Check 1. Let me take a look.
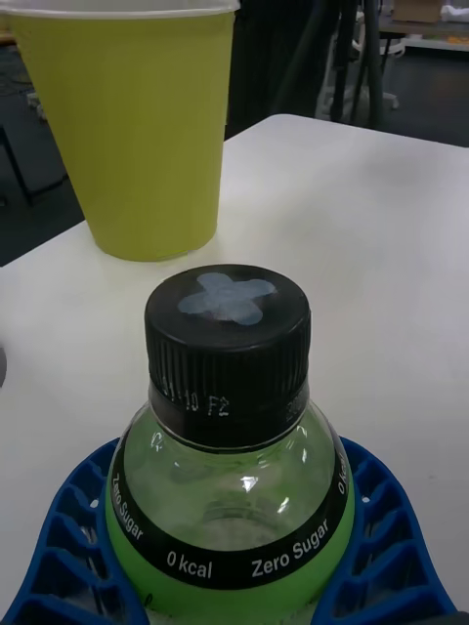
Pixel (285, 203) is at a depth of 544 millimeters.
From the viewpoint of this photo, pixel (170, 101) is 322 millimeters away.
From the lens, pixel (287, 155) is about 677 millimeters away.
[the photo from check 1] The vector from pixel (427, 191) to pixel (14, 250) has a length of 1753 millimeters.
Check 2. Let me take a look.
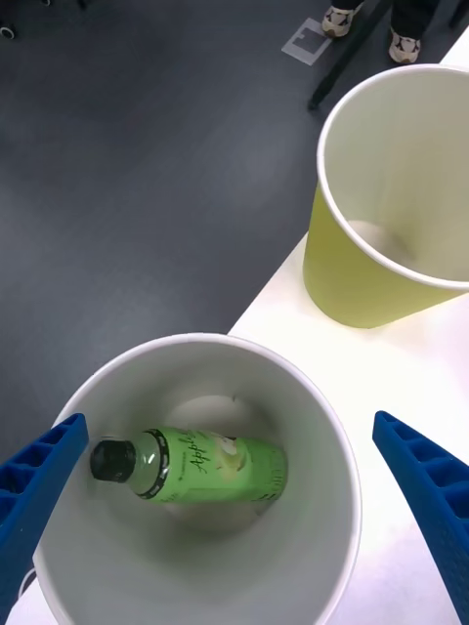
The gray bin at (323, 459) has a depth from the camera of 292 millimeters.
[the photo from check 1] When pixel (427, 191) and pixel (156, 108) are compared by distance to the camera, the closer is pixel (156, 108).
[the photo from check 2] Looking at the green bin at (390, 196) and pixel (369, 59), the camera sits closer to the green bin at (390, 196).
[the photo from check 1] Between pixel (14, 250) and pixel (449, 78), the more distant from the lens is pixel (449, 78).
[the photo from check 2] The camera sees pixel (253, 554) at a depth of 350 millimeters.
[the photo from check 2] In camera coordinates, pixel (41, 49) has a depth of 1618 millimeters.
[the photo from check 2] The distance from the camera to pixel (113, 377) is 269 millimeters.
